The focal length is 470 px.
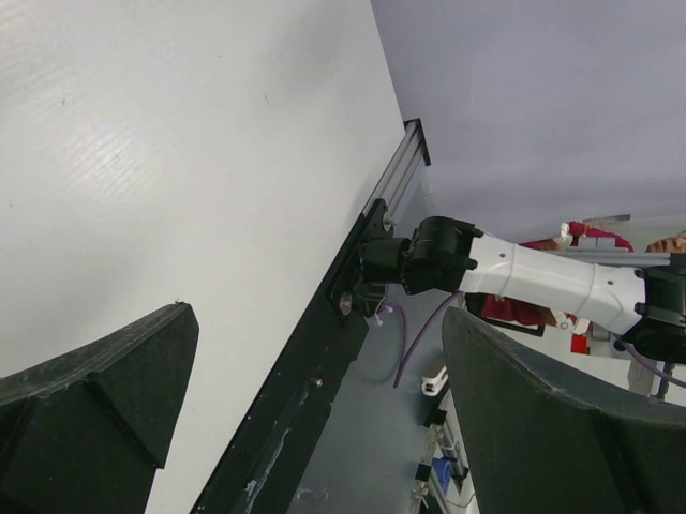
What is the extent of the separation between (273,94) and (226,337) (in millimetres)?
244

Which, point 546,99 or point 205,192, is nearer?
point 205,192

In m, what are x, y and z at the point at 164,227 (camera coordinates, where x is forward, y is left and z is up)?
(0.354, 0.138, 0.023)

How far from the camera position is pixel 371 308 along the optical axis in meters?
0.655

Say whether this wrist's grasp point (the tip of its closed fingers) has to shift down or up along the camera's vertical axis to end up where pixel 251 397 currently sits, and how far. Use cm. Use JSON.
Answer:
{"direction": "down", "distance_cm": 12.0}

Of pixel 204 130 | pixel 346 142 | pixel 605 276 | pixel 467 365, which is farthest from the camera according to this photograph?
pixel 346 142

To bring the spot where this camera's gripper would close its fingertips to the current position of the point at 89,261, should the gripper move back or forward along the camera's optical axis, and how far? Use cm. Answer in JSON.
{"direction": "forward", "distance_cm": 15.2}

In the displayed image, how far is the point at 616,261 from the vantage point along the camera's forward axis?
1.798 ft

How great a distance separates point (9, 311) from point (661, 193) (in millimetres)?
916

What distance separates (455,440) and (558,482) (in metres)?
1.029

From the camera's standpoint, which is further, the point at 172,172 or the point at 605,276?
the point at 605,276

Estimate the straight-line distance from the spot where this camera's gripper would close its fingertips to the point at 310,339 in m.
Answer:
0.395

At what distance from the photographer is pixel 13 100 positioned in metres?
0.259

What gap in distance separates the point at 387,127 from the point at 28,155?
1.739 feet

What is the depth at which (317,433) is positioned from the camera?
1.820 feet

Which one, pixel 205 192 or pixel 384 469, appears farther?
pixel 384 469

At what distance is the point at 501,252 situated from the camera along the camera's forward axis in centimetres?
54.0

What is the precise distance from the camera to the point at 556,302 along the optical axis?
541 mm

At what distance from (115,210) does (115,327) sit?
8.1cm

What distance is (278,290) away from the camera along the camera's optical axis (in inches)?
19.02

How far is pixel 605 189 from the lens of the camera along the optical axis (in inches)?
32.19

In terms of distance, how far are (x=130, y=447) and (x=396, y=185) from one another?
671 mm

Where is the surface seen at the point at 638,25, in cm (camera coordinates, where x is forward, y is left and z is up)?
(61.3, -38.5, 30.3)

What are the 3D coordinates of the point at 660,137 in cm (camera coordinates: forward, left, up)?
(71.9, -48.6, 18.3)

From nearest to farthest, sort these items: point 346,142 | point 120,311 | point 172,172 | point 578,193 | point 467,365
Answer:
point 467,365, point 120,311, point 172,172, point 346,142, point 578,193

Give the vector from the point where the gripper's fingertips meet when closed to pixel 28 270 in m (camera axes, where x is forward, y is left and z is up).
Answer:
(0.119, 0.178, 0.010)

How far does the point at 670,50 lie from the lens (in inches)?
24.60
